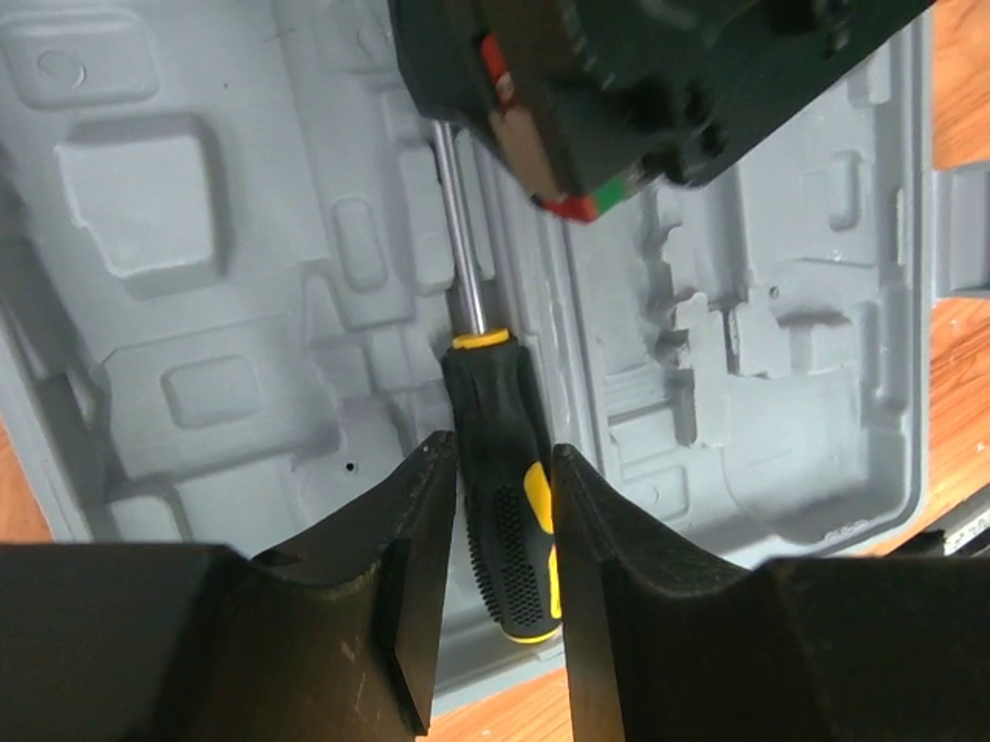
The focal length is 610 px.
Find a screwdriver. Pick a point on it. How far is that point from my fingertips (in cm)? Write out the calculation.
Where the fingertips would meet: pixel (501, 451), depth ~ 14.9 cm
Screwdriver: pixel (503, 441), depth ~ 15.4 cm
Ahead = object depth - fingertip depth = 15.4 - 14.9 = 0.5 cm
Right of the fingertips ~ 0.1 cm
Down from the fingertips ~ -0.2 cm
Straight-line distance = sqrt(ahead**2 + right**2 + down**2) = sqrt(0.5**2 + 0.1**2 + (-0.2)**2) = 0.5 cm
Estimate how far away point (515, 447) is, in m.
0.154
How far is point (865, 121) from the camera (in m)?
0.187
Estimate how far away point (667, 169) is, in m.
0.060
